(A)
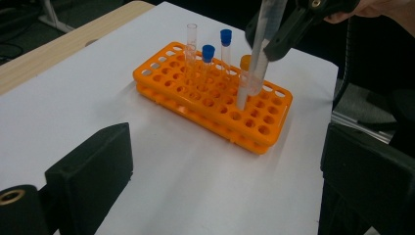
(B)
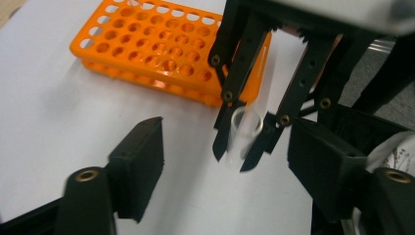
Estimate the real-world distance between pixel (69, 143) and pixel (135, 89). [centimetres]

10.6cm

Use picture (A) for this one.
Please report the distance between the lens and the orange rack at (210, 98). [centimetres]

32.2cm

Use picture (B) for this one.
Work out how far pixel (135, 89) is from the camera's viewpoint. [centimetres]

29.7cm

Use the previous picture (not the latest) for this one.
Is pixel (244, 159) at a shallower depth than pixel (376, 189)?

No

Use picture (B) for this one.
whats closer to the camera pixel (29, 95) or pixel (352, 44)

Pixel (352, 44)

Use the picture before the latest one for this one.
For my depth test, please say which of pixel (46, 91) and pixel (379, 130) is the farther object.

Pixel (379, 130)

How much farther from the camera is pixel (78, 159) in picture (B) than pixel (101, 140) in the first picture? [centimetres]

18.0cm

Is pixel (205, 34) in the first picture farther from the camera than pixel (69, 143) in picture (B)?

Yes

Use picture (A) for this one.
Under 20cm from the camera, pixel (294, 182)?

No

